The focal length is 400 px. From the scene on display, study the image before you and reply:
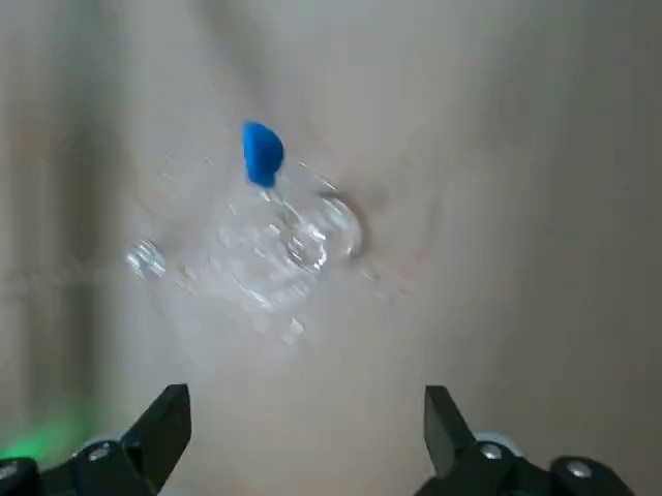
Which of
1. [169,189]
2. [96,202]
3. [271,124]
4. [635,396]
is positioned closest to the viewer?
[635,396]

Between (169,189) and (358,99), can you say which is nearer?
(358,99)

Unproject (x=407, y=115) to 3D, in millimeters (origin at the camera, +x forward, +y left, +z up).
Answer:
(400, -75, 135)

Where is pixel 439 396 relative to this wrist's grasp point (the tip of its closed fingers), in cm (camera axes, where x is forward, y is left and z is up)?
(-2.8, -4.3, 0.8)

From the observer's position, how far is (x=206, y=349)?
550mm

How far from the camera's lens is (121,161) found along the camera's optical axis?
0.564m

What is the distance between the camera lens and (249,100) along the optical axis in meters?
0.468

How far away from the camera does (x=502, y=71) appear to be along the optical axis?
0.362m

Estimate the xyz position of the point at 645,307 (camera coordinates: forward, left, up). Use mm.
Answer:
(344, -272, -50)

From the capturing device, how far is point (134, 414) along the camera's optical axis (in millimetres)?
628

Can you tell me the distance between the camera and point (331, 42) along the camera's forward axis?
0.420 metres

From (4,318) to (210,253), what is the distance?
1.664 ft

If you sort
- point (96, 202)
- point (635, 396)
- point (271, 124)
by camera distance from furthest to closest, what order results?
point (96, 202)
point (271, 124)
point (635, 396)

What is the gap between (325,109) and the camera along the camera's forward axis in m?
0.433

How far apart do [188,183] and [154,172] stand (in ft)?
0.200

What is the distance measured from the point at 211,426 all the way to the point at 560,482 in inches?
22.22

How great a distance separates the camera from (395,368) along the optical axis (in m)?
0.443

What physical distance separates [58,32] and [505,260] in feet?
2.231

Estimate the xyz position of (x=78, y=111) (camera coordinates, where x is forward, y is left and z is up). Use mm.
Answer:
(584, 374, 204)

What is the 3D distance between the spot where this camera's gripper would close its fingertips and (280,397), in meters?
0.384

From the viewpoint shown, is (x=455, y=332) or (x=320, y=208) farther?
(x=320, y=208)

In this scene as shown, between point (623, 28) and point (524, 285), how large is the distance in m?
0.228

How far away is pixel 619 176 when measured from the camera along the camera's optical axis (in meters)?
0.338

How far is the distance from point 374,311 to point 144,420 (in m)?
0.348

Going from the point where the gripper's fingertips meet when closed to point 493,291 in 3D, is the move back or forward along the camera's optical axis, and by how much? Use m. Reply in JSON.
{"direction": "forward", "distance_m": 0.236}

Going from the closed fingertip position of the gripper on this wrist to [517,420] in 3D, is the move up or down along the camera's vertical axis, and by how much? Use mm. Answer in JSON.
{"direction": "down", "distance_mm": 117}

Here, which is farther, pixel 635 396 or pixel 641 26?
pixel 635 396
